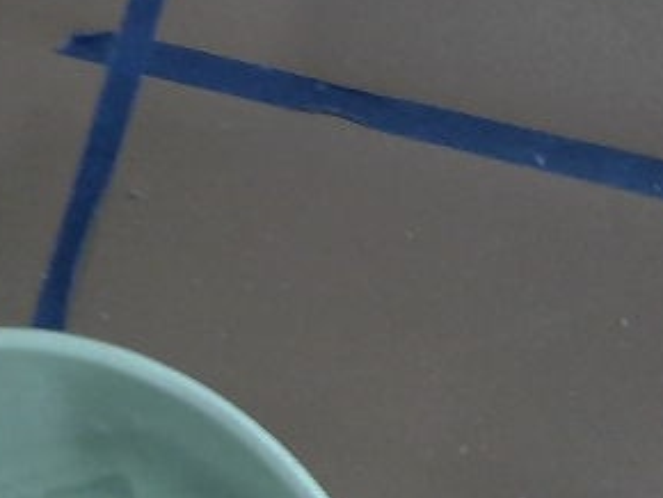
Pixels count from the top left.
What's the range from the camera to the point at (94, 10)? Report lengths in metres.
0.279

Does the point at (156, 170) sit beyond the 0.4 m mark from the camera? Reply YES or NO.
NO

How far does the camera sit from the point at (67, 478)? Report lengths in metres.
0.213

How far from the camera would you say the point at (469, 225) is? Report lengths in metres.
0.266

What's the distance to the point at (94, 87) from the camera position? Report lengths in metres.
0.278

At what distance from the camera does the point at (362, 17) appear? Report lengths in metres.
0.272

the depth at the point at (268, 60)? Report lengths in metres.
0.273

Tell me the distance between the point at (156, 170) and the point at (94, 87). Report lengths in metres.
0.028

